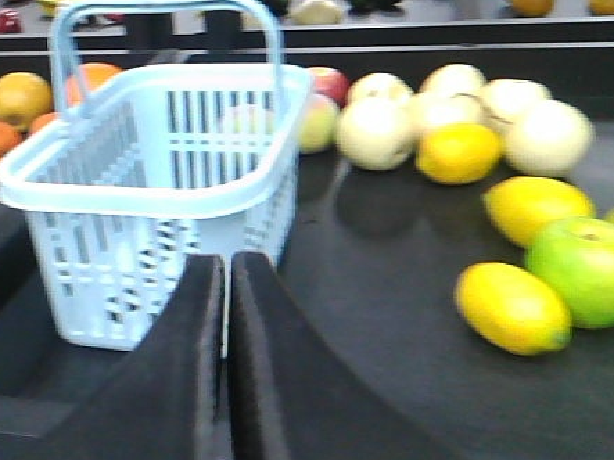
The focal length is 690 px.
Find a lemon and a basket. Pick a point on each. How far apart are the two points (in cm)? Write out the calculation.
Lemon: at (521, 202), depth ~ 59.2 cm
Basket: at (171, 166), depth ~ 72.1 cm
Gap in the image plane ~ 31.1 cm
Depth gap = 72.1 - 59.2 = 12.9 cm
Straight-line distance = sqrt(gap in the image plane**2 + depth gap**2) = sqrt(31.1**2 + 12.9**2) = 33.7 cm
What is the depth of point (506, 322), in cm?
47.2
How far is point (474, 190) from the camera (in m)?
0.714
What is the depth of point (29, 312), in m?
0.580
